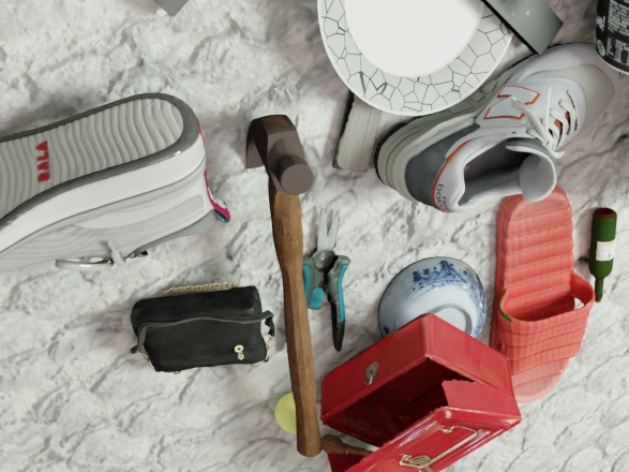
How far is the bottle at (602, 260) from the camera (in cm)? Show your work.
Edges: (606, 207), (596, 301)
Actual span across the line of sight ≈ 9.6 cm
Span in the image = √((606 − 596)² + (301 − 207)²) = 95 px
Focal length ≈ 980 px
Distance from the camera = focal length × actual span ÷ span in the image = 980 × 9.6 ÷ 95 = 99.0 cm
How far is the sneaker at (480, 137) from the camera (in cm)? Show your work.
Edges: (392, 189), (613, 69)
Actual span across the line of sight ≈ 21.4 cm
Span in the image = √((613 − 392)² + (189 − 69)²) = 251 px
Distance from the camera = focal length × actual span ÷ span in the image = 980 × 21.4 ÷ 251 = 83.6 cm
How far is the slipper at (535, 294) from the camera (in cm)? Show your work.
Edges: (556, 187), (543, 396)
Actual span across the line of sight ≈ 20.9 cm
Span in the image = √((556 − 543)² + (396 − 187)²) = 209 px
Distance from the camera = focal length × actual span ÷ span in the image = 980 × 20.9 ÷ 209 = 98.0 cm
